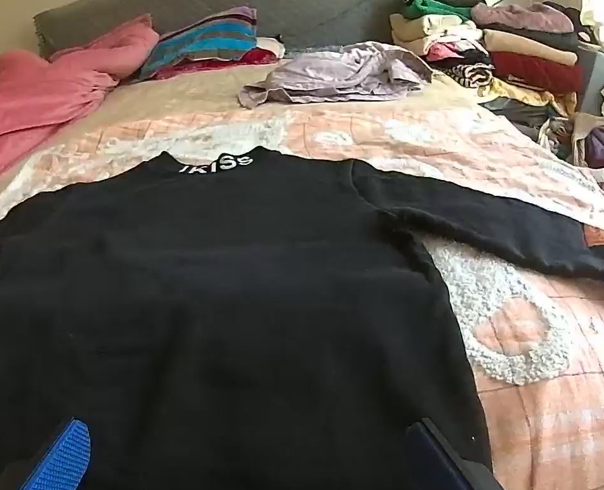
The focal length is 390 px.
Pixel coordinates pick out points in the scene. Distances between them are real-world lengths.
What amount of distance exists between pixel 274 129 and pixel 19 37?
2.55m

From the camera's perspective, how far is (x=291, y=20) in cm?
186.7

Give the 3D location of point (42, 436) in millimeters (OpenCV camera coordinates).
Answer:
(-157, 112, 177)

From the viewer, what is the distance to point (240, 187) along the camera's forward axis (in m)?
0.42

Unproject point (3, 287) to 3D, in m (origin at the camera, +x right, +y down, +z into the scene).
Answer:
(-0.261, 0.027, 0.269)

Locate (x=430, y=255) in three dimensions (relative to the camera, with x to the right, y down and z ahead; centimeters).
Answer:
(9.9, 0.6, 28.9)

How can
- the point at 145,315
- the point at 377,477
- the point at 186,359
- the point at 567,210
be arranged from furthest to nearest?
the point at 567,210
the point at 145,315
the point at 186,359
the point at 377,477

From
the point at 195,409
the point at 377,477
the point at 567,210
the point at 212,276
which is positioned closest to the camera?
the point at 377,477

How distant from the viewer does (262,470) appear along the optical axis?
0.557 feet

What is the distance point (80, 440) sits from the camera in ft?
0.29

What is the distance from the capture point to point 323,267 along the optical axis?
0.28 meters

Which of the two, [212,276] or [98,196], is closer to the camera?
[212,276]

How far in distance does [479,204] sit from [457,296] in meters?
0.15

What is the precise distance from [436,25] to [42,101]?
5.239ft

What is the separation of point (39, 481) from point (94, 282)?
237mm

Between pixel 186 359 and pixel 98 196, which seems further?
pixel 98 196

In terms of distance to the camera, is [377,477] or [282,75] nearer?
[377,477]

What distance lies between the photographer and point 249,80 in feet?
4.13

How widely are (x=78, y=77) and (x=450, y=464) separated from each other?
1579 mm

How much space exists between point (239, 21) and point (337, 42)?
1.781ft

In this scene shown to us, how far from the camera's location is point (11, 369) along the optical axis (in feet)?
0.68

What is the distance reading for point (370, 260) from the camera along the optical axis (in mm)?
292

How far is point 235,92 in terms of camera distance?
1077 mm
